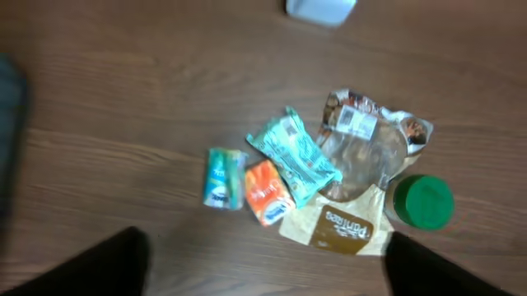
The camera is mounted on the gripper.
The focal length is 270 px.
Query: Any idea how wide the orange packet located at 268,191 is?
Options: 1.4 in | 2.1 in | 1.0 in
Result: 2.1 in
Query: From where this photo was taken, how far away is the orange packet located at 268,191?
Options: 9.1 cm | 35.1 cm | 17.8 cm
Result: 35.1 cm
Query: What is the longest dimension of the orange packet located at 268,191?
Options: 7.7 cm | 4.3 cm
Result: 7.7 cm
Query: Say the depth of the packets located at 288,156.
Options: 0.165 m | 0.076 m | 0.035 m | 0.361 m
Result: 0.361 m
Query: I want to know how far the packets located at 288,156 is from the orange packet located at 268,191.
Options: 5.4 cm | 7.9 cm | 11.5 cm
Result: 5.4 cm
